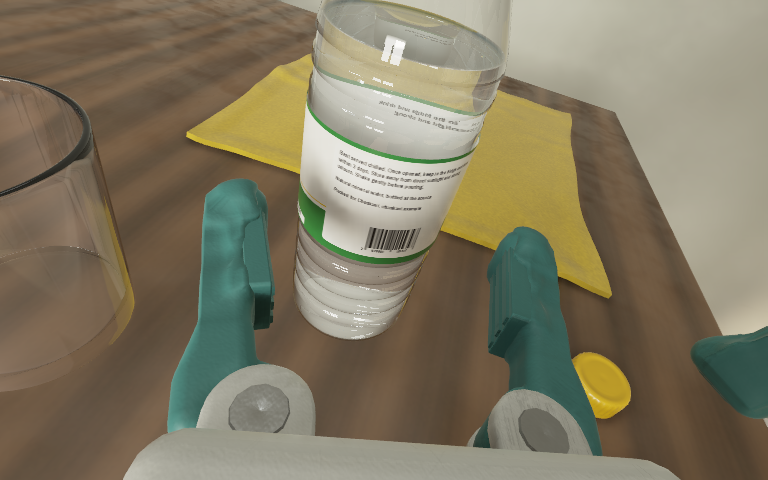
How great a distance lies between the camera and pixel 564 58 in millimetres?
824

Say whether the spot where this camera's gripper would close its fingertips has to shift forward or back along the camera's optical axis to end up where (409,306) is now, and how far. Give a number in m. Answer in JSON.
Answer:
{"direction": "forward", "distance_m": 0.096}

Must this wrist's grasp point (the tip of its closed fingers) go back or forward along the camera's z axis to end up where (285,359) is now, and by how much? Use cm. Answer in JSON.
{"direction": "forward", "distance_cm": 5.7}

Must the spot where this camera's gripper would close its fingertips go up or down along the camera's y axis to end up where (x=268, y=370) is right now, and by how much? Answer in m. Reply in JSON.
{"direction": "down", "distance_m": 0.026}

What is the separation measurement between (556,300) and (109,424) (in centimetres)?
16.8

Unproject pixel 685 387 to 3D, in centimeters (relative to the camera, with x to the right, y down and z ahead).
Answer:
(17.5, 8.6, 22.1)

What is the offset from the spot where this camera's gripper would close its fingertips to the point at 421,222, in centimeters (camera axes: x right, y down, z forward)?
(1.3, -0.3, 1.7)

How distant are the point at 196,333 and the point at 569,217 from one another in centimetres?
31.2

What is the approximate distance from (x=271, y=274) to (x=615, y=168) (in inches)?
17.42

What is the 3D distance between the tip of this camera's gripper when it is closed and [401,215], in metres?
0.013

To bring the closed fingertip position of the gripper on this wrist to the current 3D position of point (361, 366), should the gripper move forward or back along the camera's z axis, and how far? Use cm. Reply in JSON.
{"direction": "forward", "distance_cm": 6.3}

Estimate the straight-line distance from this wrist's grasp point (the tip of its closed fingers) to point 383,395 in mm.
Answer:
94

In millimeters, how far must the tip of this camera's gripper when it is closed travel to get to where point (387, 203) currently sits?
11

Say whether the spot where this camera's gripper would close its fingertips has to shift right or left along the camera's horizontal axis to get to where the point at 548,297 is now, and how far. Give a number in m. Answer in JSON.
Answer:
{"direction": "right", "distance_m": 0.045}

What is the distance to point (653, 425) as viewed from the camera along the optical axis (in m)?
0.198

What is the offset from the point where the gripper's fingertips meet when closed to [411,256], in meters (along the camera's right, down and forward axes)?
(0.011, 0.010, 0.031)

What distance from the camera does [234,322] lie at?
0.075 m

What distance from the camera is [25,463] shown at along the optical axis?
13.3 centimetres

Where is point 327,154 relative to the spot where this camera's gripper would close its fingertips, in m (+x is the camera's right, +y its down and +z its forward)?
(-0.019, -0.025, 0.002)

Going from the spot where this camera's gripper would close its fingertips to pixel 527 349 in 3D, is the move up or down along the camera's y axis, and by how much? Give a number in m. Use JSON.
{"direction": "down", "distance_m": 0.029}
